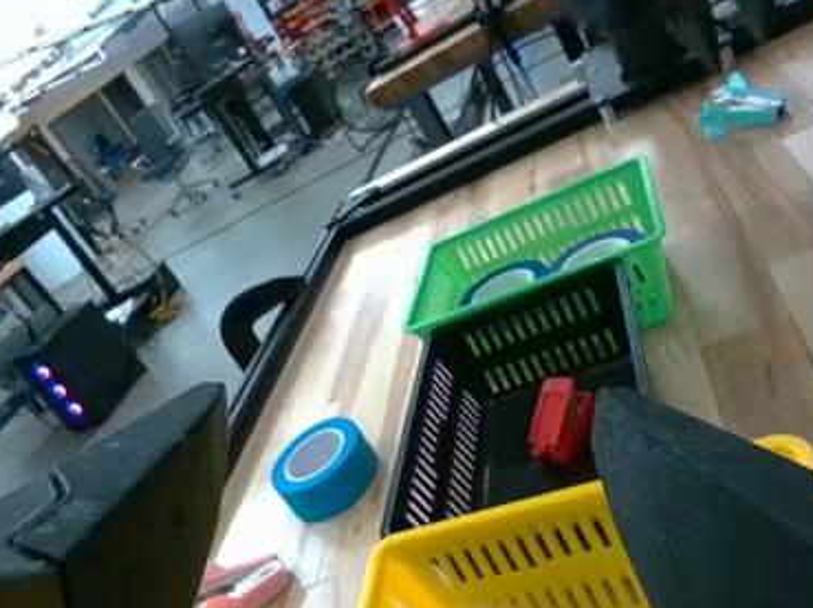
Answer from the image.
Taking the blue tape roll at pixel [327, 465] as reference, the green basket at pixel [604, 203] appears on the right side in the photo.
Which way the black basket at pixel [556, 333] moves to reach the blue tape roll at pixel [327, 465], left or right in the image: left.
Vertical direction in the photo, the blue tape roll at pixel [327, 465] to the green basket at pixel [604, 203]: up.
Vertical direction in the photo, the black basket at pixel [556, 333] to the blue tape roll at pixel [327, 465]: down.
